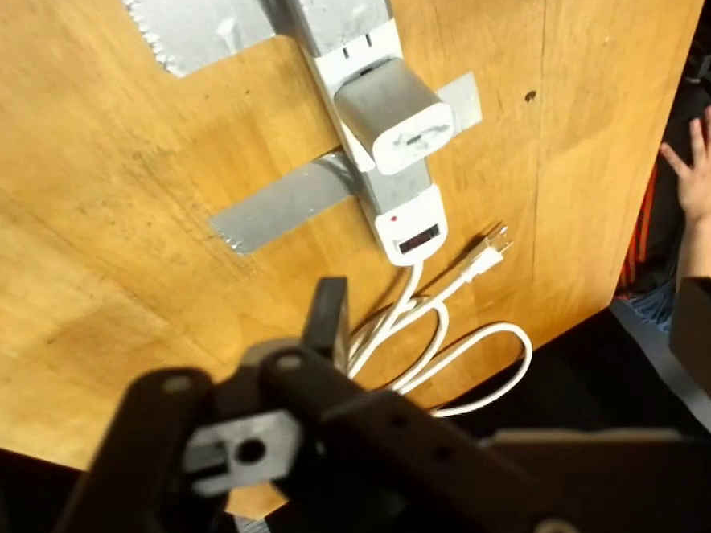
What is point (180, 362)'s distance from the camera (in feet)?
1.48

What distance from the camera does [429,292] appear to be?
0.54 metres

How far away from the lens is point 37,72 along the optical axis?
0.862 feet

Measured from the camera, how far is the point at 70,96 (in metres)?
0.27

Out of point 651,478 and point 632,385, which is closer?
point 651,478

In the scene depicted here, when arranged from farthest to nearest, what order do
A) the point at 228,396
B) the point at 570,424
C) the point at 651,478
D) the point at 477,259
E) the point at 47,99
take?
the point at 570,424
the point at 477,259
the point at 47,99
the point at 228,396
the point at 651,478

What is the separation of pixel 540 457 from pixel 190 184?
281 millimetres

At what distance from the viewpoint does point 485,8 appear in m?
0.34

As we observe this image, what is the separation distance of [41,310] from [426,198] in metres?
0.24

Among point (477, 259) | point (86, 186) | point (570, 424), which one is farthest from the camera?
point (570, 424)

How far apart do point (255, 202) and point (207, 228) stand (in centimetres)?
3.2

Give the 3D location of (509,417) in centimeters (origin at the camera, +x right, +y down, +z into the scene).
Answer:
(22.5, 22.1, 84.0)

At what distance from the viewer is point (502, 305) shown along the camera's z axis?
2.129 ft

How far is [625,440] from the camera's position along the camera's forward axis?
92 millimetres

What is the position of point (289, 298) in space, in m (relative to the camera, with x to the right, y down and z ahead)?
(-0.049, 0.024, 0.452)

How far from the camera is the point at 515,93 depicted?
1.313 feet

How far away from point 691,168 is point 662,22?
0.65 meters

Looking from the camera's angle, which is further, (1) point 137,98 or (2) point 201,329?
(2) point 201,329

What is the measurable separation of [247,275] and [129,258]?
0.262 ft

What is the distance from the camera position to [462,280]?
52.1 centimetres

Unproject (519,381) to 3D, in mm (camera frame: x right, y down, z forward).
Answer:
(246, 172, 859)

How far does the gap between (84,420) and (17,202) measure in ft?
0.69

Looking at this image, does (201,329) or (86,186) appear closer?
(86,186)
